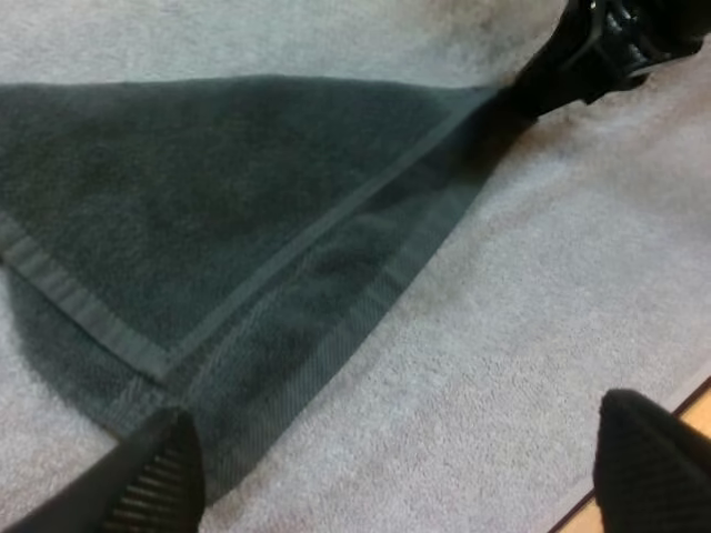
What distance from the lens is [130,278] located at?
0.308 metres

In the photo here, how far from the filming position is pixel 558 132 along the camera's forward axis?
39.5 cm

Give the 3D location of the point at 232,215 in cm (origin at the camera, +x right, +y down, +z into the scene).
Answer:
(-6.7, -3.1, 32.9)

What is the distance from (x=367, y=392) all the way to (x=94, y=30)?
0.228 metres

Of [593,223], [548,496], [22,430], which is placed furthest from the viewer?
[593,223]

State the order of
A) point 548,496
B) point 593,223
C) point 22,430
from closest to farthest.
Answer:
point 22,430
point 548,496
point 593,223

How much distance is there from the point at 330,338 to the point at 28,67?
197mm

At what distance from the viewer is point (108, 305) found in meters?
0.302

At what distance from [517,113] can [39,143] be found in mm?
251

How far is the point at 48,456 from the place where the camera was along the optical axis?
27.7 cm

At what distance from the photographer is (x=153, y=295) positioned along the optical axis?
0.308 m

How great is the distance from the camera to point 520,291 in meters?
0.355

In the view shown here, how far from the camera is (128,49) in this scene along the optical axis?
13.66 inches

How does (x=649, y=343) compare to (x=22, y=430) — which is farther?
(x=649, y=343)

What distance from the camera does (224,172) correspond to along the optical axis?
336mm

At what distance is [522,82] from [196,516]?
0.322m

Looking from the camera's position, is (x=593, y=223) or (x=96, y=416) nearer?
(x=96, y=416)

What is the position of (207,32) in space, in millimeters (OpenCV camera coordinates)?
(-87, -131, 361)

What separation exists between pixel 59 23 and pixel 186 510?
12.80 inches

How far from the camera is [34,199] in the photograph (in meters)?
0.310

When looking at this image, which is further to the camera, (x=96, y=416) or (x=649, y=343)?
(x=649, y=343)

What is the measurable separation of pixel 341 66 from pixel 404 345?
16.0 centimetres

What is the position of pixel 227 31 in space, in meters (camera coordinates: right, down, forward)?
(-0.077, -0.132, 0.364)
